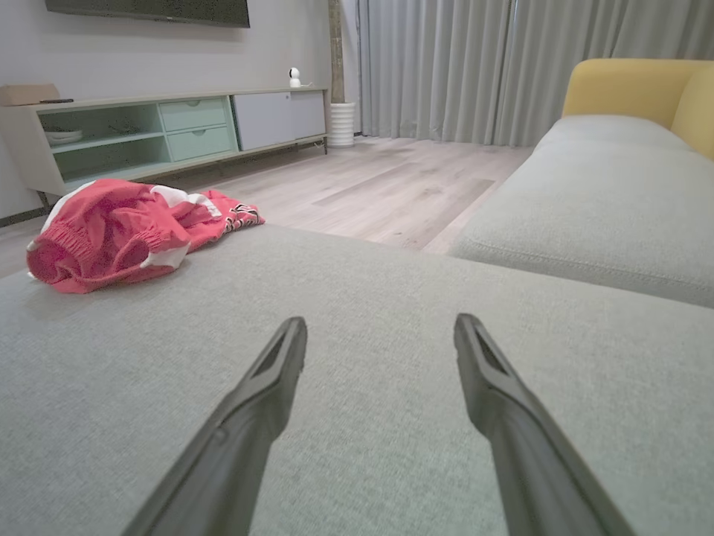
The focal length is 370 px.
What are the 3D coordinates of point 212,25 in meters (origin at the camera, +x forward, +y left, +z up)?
(2.490, 0.930, 1.558)

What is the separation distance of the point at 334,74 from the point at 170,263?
3432 mm

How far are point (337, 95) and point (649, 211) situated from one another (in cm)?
332.4

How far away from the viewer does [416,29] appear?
11.620 ft

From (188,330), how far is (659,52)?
379.7cm

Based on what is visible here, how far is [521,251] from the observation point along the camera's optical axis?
0.531 m

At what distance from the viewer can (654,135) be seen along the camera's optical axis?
1.407 meters

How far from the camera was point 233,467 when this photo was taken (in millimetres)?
63

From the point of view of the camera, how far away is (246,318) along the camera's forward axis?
306mm

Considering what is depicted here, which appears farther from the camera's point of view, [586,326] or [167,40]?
[167,40]

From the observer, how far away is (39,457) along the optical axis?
0.208 metres

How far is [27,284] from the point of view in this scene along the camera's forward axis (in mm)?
408

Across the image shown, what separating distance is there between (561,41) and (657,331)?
3.617 metres

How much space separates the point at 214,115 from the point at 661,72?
8.508ft

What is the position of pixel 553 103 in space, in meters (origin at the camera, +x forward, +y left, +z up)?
(3.175, -1.704, 1.429)

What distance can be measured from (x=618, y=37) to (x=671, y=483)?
12.265 feet

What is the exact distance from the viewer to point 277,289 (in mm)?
349

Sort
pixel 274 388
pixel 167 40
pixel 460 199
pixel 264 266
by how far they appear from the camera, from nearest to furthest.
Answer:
1. pixel 274 388
2. pixel 264 266
3. pixel 460 199
4. pixel 167 40

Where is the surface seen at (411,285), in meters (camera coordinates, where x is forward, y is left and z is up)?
(0.345, -0.052, -0.017)

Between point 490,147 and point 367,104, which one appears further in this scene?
point 367,104

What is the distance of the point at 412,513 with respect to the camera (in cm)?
15.8

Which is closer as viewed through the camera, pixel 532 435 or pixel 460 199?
pixel 532 435

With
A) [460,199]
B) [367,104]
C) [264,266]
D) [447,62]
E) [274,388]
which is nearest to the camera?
[274,388]
